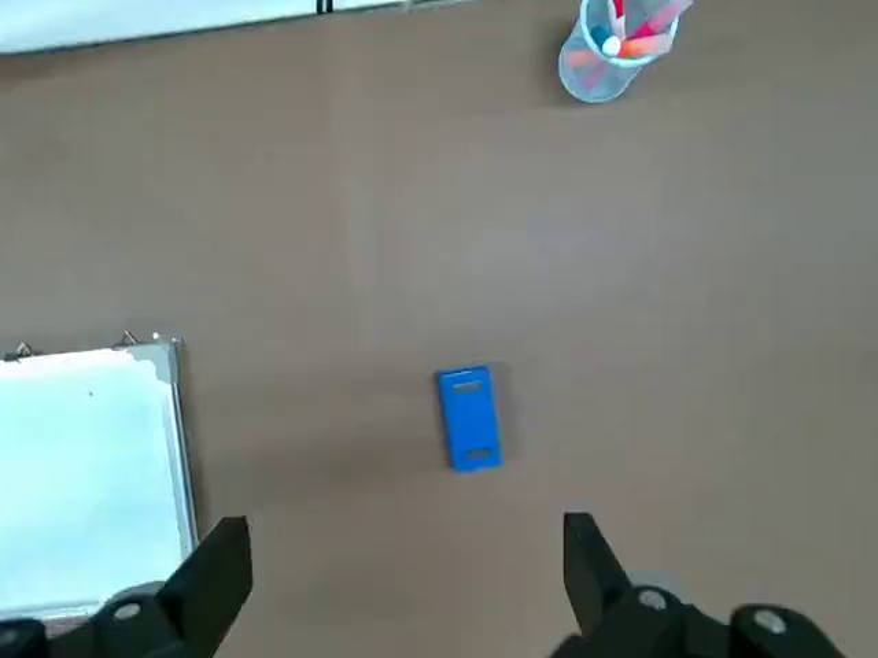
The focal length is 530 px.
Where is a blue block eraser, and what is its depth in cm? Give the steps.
Pixel: (464, 387)
Edge pixels: (462, 368), (478, 470)
Size in pixels = sqrt((478 - 462)^2 + (470 - 368)^2) = 103 px
Real size ≈ 10.8 cm
Depth = focal length * real size / size in pixels = 530 * 10.8 / 103 = 55.6 cm
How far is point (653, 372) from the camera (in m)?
0.586
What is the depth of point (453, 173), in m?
0.577
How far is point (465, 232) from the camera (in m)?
0.580
